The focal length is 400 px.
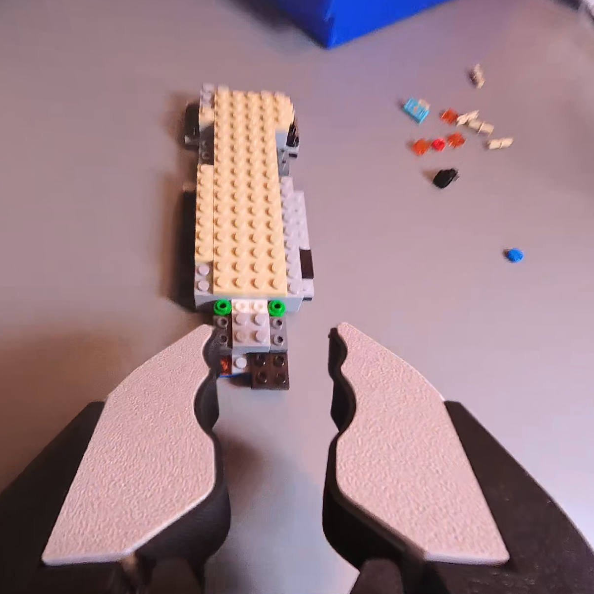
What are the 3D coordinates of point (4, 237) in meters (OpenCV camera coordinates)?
(-0.138, -0.026, 0.186)

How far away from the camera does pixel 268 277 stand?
0.180m

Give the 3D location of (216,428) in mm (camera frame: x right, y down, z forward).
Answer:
(-34, 57, 159)

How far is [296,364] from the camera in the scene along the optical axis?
181 mm

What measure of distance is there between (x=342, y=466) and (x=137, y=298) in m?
0.141

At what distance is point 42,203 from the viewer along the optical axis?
200mm

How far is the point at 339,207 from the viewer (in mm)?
237

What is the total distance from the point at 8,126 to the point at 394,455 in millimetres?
256

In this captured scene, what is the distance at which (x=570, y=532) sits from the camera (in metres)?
0.063

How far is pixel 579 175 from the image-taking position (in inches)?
11.51

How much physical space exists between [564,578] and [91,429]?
3.47 inches

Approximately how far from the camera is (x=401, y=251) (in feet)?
0.751

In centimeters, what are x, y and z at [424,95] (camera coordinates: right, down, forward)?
(8.6, -13.3, 30.5)

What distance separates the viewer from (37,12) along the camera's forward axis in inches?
10.74

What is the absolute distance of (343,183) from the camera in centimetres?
24.7
